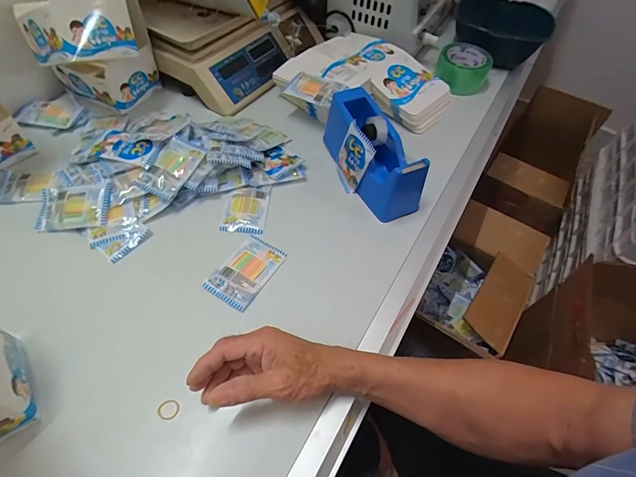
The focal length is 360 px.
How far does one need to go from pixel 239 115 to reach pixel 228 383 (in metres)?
0.488

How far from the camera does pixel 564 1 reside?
1284mm

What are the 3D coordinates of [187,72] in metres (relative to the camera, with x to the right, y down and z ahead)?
(-0.233, -0.296, 0.637)

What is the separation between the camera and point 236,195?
548 millimetres

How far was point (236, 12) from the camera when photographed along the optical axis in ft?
2.111

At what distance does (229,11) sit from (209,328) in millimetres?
559

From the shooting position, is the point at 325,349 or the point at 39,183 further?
the point at 39,183

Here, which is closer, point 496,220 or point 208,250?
point 208,250

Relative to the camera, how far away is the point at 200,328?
21.17 inches

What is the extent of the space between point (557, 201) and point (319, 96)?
101.3cm

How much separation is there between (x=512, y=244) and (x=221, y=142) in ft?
2.798

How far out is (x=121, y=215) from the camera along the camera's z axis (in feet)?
1.637

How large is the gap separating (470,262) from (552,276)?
1.159 ft

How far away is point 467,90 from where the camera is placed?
0.780 m

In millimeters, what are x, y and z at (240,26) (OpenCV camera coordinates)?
(-147, -402, 677)

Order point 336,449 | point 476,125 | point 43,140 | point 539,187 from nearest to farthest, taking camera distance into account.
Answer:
point 336,449, point 43,140, point 476,125, point 539,187

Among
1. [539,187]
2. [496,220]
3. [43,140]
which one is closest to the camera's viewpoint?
[43,140]

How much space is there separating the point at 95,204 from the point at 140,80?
0.289 meters

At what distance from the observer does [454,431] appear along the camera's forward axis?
352 millimetres

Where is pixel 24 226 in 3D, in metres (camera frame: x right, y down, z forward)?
(-0.407, -0.016, 0.496)

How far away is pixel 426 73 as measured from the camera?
0.706 m

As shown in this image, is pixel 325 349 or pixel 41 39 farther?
pixel 41 39

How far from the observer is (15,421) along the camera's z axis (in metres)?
0.340
